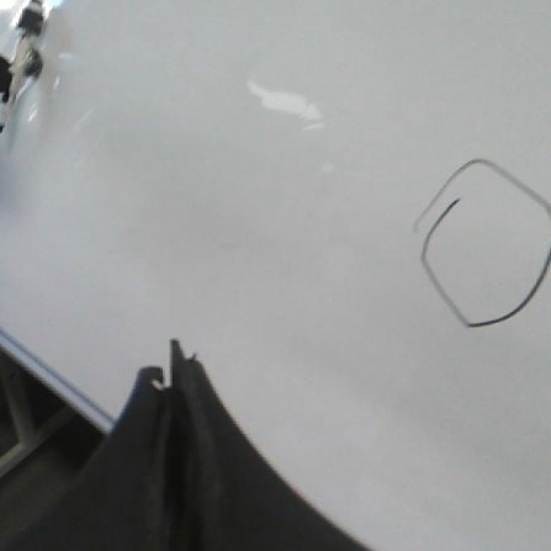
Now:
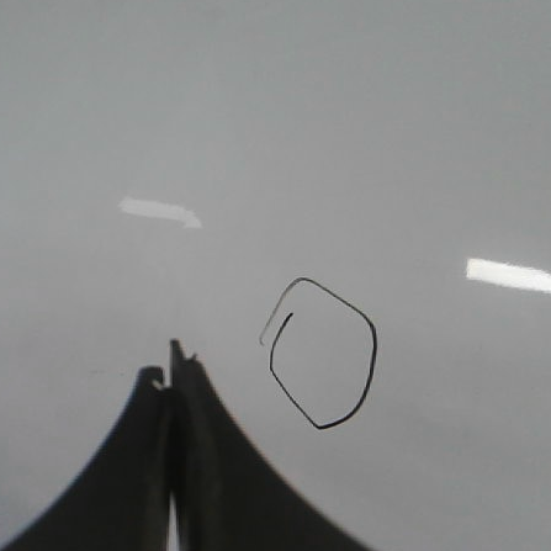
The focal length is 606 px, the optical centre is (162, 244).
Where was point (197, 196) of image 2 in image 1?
[361, 62]
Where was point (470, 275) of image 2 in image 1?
out of view
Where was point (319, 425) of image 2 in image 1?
[471, 323]
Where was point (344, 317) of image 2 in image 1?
[522, 208]
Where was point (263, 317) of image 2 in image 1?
[421, 201]
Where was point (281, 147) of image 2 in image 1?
[474, 5]
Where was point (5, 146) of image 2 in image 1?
[150, 1]
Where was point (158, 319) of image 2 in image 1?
[299, 196]
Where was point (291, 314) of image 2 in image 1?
[458, 200]
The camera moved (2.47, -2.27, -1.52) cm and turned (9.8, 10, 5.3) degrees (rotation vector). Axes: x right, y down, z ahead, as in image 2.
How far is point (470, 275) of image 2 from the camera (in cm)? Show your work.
Same point in image 1: out of view, so can't triangulate
Estimated depth ≈ 37.9 cm
